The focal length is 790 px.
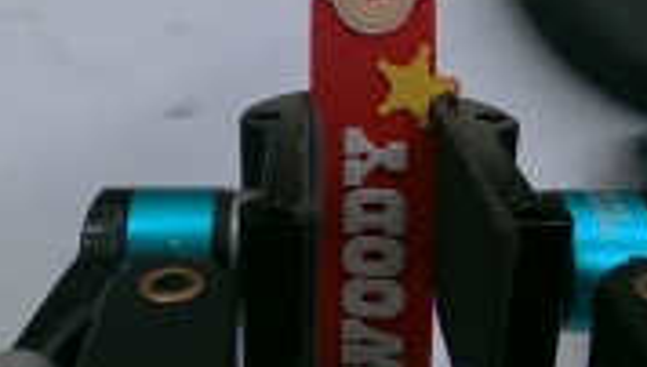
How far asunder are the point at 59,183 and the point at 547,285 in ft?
0.631

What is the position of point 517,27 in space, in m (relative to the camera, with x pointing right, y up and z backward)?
(0.073, 0.059, -0.298)

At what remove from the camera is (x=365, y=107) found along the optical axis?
95 millimetres

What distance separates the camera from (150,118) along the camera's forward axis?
0.253m

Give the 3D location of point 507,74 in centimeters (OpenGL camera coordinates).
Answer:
(6.7, 4.0, -28.8)

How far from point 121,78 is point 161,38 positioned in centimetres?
2.0

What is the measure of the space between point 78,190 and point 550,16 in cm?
17.6

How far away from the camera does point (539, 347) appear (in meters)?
0.077

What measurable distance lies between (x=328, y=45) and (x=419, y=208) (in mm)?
23

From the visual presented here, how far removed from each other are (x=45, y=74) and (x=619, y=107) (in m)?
0.204

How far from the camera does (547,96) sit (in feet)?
0.946

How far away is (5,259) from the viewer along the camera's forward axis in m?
0.227

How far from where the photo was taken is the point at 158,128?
252 millimetres

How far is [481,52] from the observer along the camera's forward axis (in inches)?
11.41

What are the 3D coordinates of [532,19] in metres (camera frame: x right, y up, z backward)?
(0.078, 0.062, -0.296)

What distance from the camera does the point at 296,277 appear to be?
3.03 inches

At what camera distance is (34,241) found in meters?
0.231
